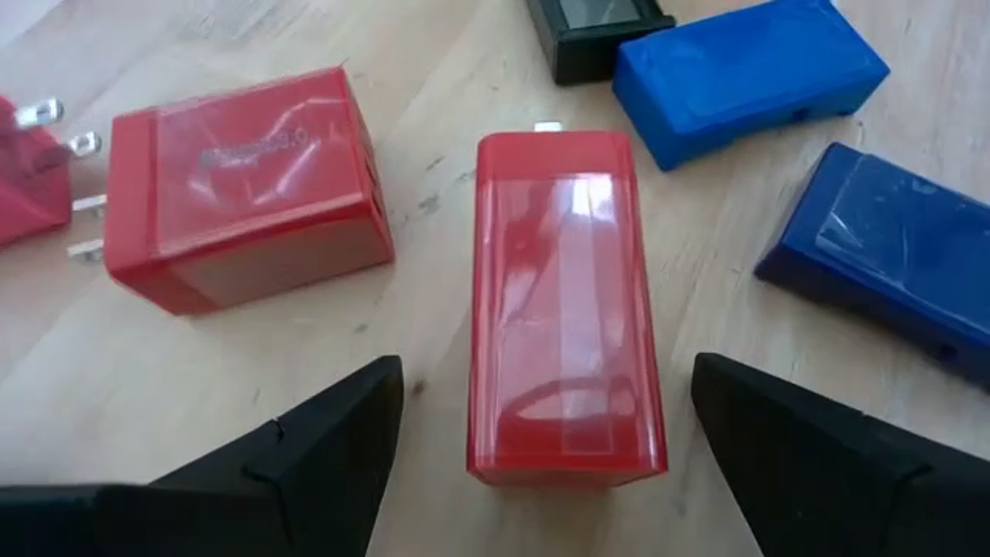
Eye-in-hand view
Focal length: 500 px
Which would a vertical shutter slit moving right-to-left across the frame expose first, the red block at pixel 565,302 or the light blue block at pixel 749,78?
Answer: the light blue block
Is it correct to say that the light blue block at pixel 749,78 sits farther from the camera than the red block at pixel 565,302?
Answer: yes
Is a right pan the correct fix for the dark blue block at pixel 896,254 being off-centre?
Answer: yes
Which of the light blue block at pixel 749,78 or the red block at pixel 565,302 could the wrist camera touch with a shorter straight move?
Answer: the red block
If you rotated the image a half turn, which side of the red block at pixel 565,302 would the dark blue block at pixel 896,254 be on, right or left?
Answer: left
